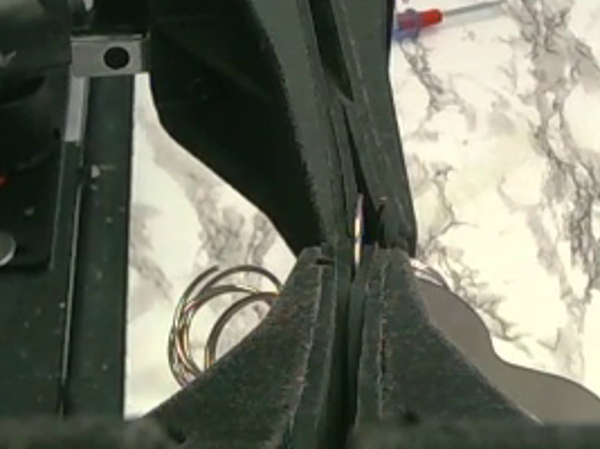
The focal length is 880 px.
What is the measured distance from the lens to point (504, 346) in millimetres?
523

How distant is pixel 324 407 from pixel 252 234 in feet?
1.58

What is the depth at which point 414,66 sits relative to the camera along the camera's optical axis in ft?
2.28

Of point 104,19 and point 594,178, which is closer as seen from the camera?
point 104,19

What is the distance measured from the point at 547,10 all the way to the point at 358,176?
0.68m

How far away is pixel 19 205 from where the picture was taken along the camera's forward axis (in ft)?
1.83

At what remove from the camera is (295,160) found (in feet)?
0.53

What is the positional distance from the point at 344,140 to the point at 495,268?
0.42m

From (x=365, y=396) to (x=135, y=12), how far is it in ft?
0.49

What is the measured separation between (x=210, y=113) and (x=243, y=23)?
0.03 meters

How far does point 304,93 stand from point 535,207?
472mm

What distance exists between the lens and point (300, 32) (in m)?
0.16

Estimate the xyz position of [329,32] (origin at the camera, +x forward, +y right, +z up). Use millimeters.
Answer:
(165, 6, 36)

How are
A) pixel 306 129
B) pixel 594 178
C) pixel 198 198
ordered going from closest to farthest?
pixel 306 129 < pixel 198 198 < pixel 594 178

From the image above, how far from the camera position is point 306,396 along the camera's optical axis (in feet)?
0.28

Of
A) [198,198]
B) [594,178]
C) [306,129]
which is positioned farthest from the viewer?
[594,178]

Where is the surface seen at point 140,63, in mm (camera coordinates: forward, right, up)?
(215, -38, 39)

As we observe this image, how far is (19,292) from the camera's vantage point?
52.4 centimetres

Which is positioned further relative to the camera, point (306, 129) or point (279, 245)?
point (279, 245)

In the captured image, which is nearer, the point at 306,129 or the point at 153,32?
the point at 306,129

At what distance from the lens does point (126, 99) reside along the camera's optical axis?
0.64 m

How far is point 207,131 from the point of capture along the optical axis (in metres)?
0.20

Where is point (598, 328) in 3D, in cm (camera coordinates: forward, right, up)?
(53.8, 18.6, -6.5)
